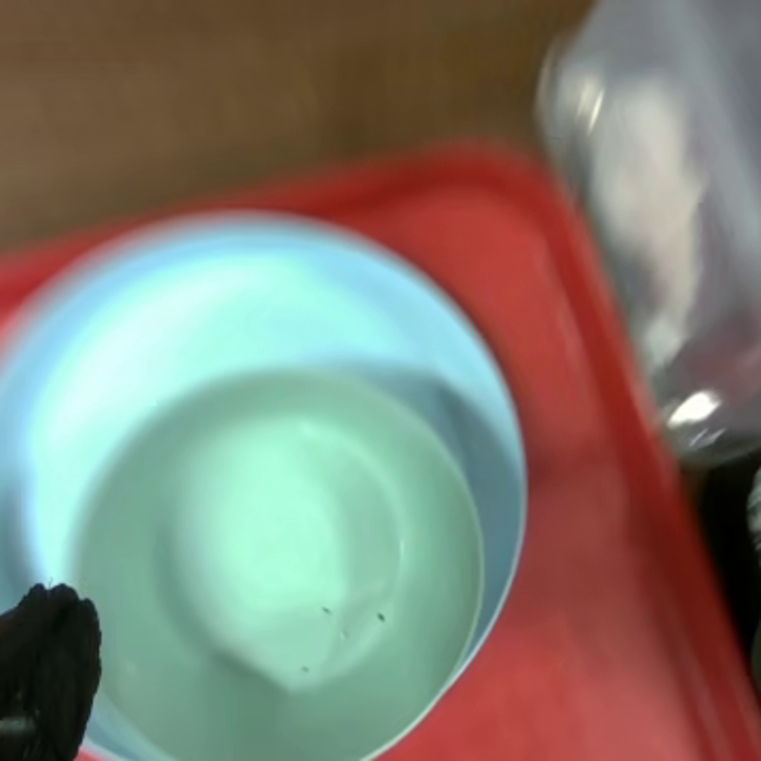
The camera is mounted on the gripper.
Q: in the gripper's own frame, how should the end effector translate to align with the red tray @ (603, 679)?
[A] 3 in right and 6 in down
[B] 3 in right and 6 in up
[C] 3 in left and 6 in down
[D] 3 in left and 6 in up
[A]
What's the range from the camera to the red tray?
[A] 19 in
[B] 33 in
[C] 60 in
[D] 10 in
[D]
